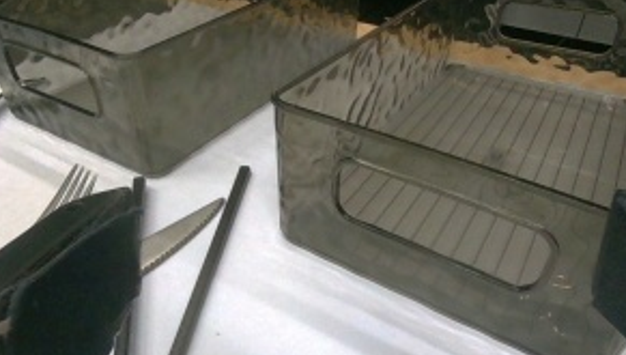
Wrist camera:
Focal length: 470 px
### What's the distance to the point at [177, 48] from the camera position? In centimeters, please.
25.1 cm

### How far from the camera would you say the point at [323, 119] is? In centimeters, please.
17.7 cm

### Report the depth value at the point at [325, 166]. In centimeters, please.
18.9 cm

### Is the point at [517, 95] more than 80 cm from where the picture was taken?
no

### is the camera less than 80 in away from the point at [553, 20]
yes

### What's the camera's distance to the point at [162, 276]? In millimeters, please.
215 mm

